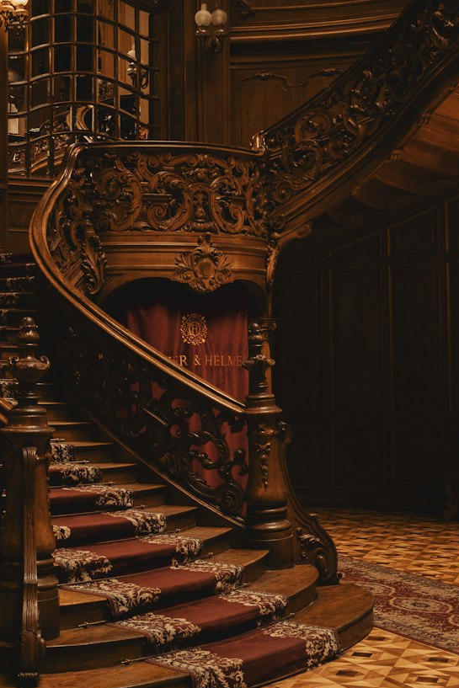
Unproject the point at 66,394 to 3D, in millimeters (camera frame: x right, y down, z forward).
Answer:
(-992, 305, 6651)

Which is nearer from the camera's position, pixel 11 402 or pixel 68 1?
pixel 11 402

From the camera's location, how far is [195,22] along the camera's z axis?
10.7 meters

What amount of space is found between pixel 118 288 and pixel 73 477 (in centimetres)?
264

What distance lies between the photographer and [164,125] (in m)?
11.2

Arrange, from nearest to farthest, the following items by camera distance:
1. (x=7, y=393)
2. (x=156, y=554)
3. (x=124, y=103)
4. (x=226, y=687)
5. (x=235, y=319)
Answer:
(x=226, y=687)
(x=156, y=554)
(x=7, y=393)
(x=235, y=319)
(x=124, y=103)

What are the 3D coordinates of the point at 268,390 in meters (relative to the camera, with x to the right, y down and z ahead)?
(0.20, 0.24, 5.81)

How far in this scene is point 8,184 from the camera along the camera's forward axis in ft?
33.2

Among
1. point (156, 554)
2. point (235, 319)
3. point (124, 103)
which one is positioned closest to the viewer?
point (156, 554)

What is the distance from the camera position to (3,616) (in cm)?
451

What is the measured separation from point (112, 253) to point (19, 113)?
3.00 meters

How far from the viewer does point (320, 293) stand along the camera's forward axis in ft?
34.2

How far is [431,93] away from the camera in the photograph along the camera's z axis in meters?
7.45

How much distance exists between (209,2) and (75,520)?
22.8 feet

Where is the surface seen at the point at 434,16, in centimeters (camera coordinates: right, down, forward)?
(140, -223, 738)

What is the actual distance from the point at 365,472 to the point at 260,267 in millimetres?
2576

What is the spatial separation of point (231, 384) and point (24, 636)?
16.3 ft

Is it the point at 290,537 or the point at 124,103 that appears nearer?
the point at 290,537

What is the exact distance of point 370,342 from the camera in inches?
405

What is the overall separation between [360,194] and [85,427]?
135 inches

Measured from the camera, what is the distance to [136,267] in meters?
8.23

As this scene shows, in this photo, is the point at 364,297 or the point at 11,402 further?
the point at 364,297

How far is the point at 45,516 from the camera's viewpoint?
14.9 feet
